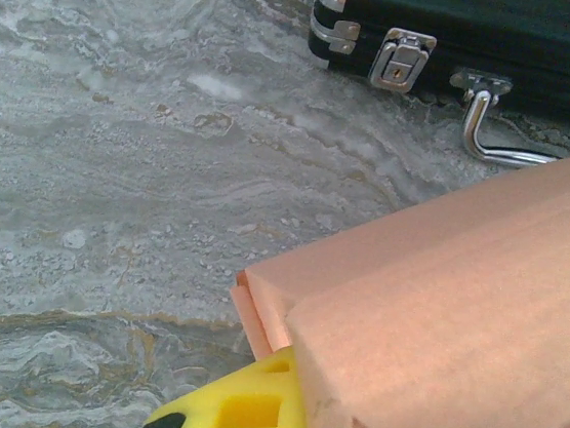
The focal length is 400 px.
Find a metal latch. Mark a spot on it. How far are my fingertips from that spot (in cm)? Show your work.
Where the fingertips would meet: pixel (311, 371), depth ~ 9.3 cm
Metal latch: pixel (404, 54), depth ~ 21.2 cm
Ahead = object depth - fingertip depth = 21.2 - 9.3 = 11.9 cm
Right of the fingertips ~ 5.1 cm
Down from the fingertips ~ -12.2 cm
Distance = sqrt(ahead**2 + right**2 + down**2) = sqrt(11.9**2 + 5.1**2 + (-12.2)**2) = 17.8 cm
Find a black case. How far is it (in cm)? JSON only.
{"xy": [531, 40], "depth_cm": 20.4}
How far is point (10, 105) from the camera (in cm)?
21.7
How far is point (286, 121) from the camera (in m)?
0.24
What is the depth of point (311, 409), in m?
0.06
